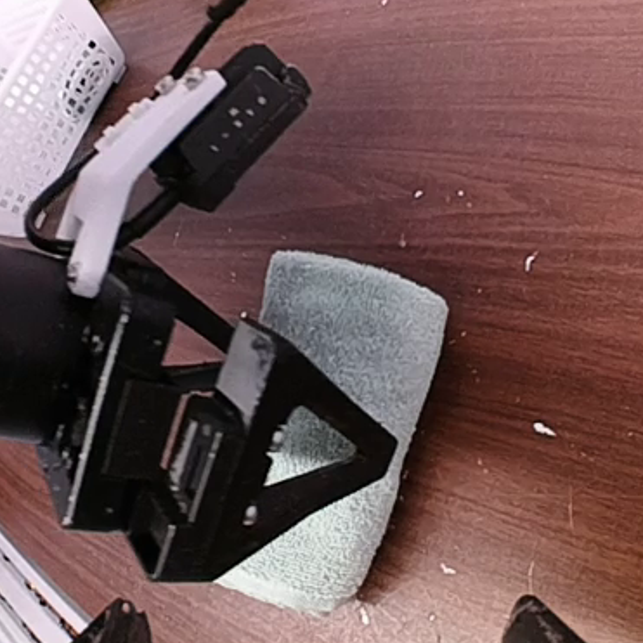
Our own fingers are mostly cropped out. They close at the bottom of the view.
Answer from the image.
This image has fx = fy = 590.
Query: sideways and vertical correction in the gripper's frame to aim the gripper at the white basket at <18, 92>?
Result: 23.5 centimetres to the left, then 9.0 centimetres up
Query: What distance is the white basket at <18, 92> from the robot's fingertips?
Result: approx 45.0 centimetres
